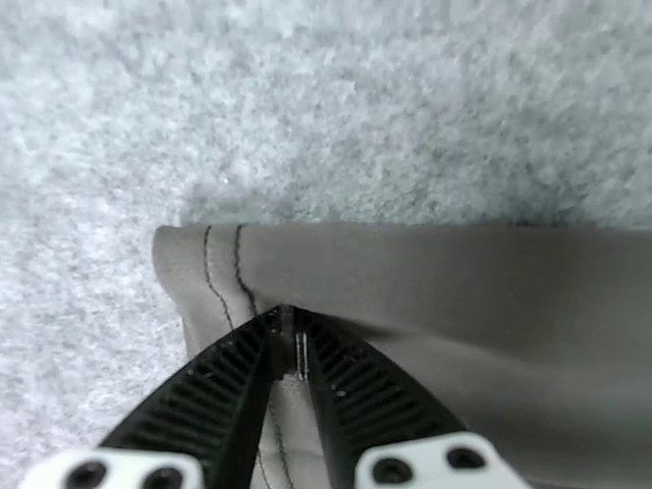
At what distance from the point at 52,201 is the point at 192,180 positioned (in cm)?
3.3

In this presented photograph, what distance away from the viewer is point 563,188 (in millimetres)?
105

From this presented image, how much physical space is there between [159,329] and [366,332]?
55 mm

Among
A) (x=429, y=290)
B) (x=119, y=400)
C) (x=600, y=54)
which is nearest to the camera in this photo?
(x=600, y=54)

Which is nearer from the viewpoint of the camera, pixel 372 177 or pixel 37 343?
pixel 372 177

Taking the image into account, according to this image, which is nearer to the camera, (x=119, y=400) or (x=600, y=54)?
(x=600, y=54)

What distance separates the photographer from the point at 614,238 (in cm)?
10.6

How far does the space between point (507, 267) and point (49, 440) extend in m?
0.143

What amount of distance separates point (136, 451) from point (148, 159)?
0.193 feet

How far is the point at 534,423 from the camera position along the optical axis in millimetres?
124

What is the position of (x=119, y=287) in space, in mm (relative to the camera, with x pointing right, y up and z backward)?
(-49, -12, -117)

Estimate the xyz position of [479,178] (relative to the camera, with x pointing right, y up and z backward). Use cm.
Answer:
(3.7, 1.3, -10.4)

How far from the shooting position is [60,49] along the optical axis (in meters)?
0.092

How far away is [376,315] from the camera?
0.117 m

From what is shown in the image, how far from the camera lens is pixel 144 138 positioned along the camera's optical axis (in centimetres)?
10.0

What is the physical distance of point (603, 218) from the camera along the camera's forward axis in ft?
0.352

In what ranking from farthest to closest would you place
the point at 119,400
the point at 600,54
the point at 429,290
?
the point at 119,400 → the point at 429,290 → the point at 600,54

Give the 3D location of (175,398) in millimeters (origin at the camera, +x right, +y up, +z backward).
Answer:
(-27, -31, -90)

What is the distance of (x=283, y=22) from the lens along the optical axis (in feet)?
0.297

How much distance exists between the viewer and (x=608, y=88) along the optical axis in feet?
0.312

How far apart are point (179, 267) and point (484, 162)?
2.90 inches

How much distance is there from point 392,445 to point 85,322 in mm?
86
